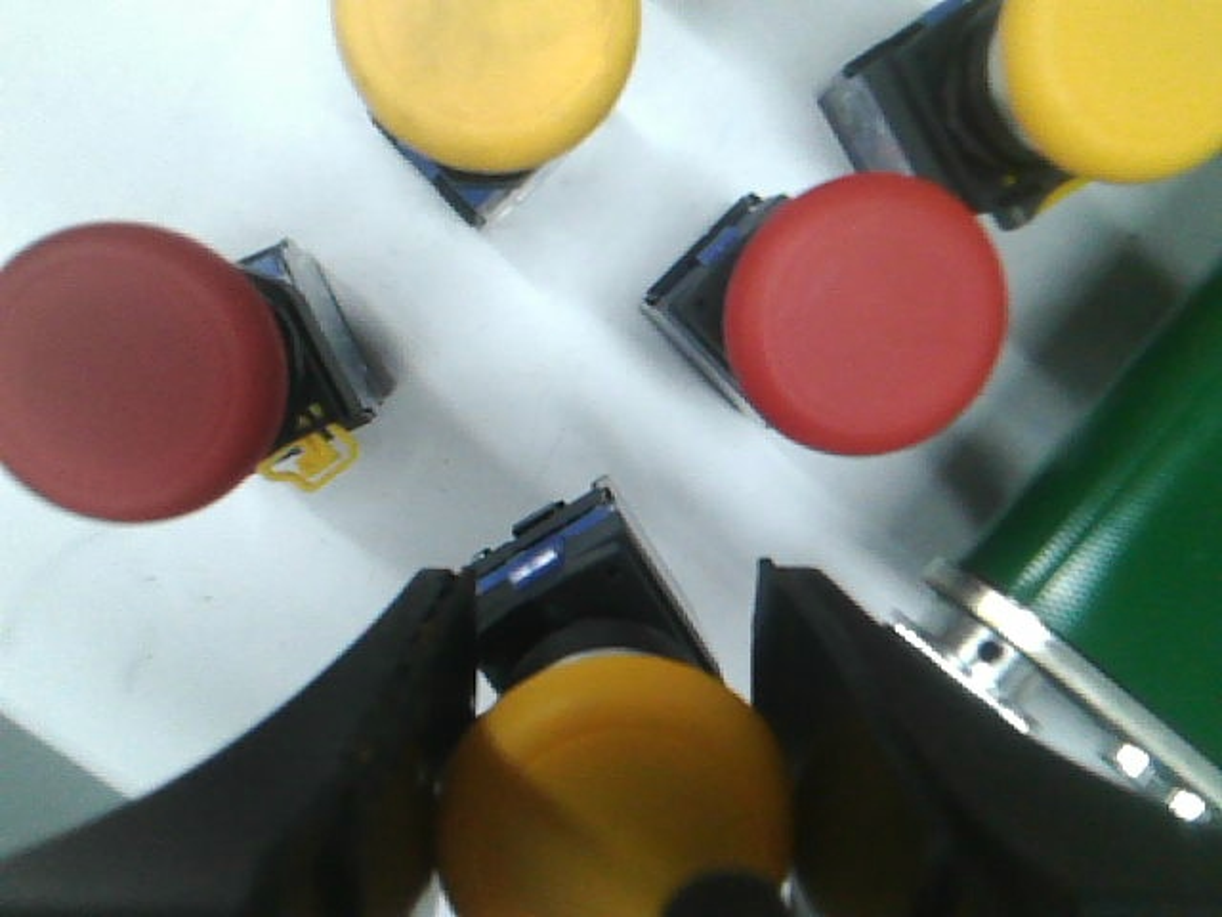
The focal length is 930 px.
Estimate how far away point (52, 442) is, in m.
0.116
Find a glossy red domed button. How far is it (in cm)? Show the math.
Pixel: (867, 291)
Edges: (738, 379), (994, 251)
Size in the image = √((994 − 738)² + (379 − 251)²) = 286 px
Real size ≈ 3.8 cm
Depth = focal length × real size / size in the image = 930 × 3.8 / 286 = 12.4 cm
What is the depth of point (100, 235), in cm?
11.5
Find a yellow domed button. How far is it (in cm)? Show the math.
Pixel: (485, 85)
Edges: (358, 86), (621, 86)
Size in the image = 621 − 358 = 263 px
Real size ≈ 3.3 cm
Depth = focal length × real size / size in the image = 930 × 3.3 / 263 = 11.7 cm
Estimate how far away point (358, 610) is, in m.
0.199
